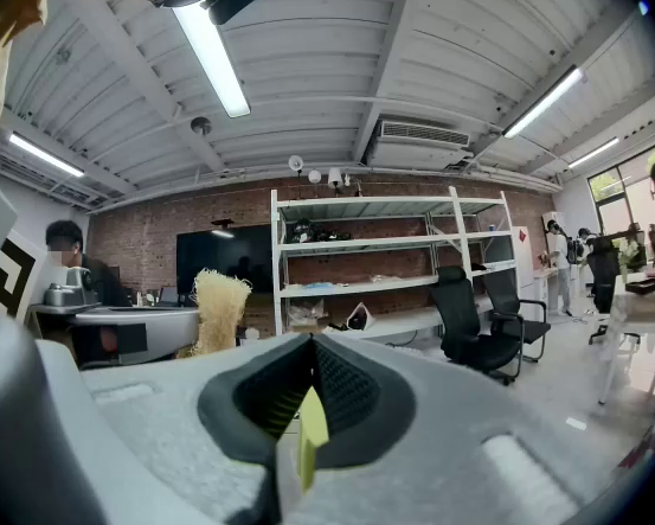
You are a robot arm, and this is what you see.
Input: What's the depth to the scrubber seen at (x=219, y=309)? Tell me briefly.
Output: The range from the camera to the scrubber seen at (x=219, y=309) is 11.8 cm.
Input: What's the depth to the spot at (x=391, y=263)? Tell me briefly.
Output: The range from the camera to the spot at (x=391, y=263) is 234.1 cm.
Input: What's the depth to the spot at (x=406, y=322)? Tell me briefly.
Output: The range from the camera to the spot at (x=406, y=322) is 178.7 cm.
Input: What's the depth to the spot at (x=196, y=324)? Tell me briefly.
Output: The range from the camera to the spot at (x=196, y=324) is 11.4 cm.
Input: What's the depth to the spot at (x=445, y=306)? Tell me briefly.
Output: The range from the camera to the spot at (x=445, y=306) is 148.1 cm.
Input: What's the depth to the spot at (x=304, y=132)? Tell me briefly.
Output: The range from the camera to the spot at (x=304, y=132) is 191.0 cm.
